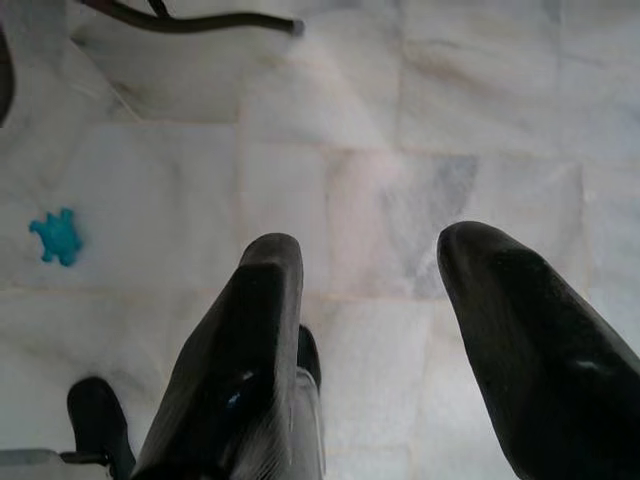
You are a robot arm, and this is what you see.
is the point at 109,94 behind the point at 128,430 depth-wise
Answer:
yes
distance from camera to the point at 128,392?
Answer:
about 62.4 cm
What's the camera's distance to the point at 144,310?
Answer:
about 64.2 cm
